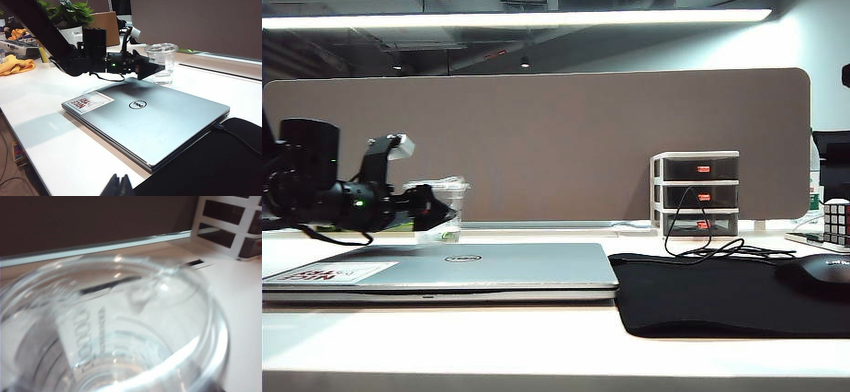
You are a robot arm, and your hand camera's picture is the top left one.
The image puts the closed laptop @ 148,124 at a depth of 40.6 cm.
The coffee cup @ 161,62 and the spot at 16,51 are 83.4 cm apart.
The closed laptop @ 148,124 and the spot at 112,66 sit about 21.6 cm from each other.
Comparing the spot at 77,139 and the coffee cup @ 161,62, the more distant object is the coffee cup @ 161,62.
